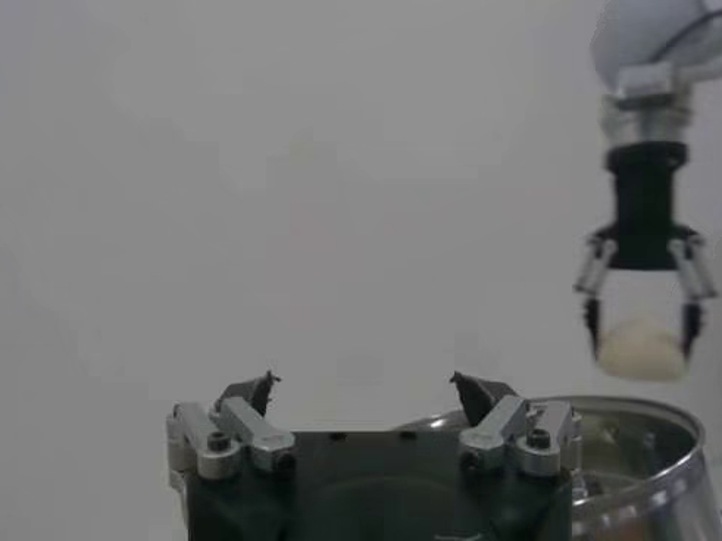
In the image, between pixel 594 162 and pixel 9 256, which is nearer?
pixel 9 256

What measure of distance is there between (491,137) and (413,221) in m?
0.190

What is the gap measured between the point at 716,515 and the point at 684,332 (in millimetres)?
177

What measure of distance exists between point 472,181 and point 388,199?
5.58 inches

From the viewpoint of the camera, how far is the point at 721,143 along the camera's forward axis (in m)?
0.952

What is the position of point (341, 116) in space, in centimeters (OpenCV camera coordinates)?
(-2.9, -22.2, 70.5)

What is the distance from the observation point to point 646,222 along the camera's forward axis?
0.444 m

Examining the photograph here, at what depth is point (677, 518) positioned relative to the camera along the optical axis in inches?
10.22

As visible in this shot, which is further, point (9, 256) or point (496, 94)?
point (496, 94)

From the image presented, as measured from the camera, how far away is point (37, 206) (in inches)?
23.35

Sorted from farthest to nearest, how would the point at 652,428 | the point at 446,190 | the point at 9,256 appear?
the point at 446,190
the point at 9,256
the point at 652,428

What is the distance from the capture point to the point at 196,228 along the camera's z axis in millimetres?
644

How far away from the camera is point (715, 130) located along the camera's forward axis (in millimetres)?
952

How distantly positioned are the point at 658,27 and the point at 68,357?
2.355 ft

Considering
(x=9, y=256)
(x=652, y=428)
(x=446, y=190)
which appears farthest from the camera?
(x=446, y=190)

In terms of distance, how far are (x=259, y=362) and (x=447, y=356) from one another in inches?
10.96

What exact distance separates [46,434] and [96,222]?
0.275 metres

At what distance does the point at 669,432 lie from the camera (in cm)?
37.1

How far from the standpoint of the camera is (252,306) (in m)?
0.660

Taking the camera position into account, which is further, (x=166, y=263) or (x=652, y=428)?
(x=166, y=263)

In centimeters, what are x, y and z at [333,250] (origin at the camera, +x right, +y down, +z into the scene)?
(-4.1, -2.8, 69.4)

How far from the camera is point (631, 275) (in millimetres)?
844

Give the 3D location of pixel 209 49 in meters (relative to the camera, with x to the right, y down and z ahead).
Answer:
(-0.208, -0.302, 0.656)
